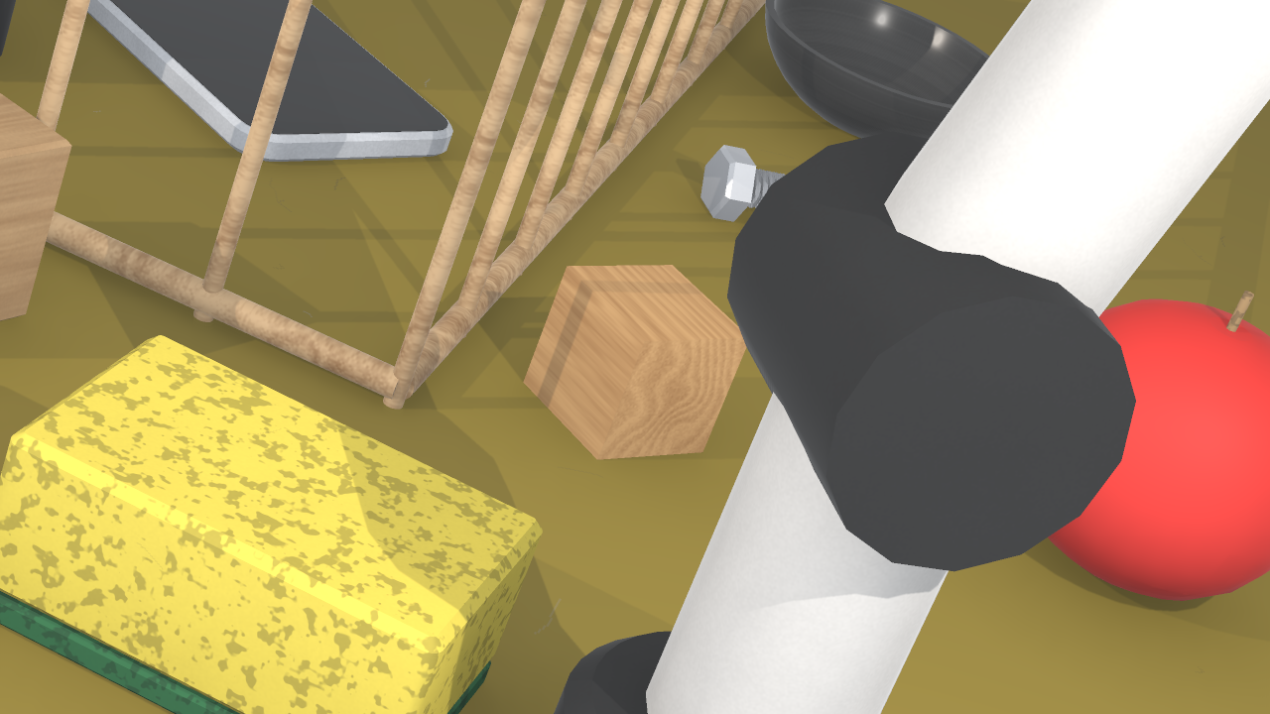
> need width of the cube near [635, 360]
4.6 cm
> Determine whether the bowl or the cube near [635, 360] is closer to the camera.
The cube
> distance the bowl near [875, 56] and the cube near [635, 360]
33.2 cm
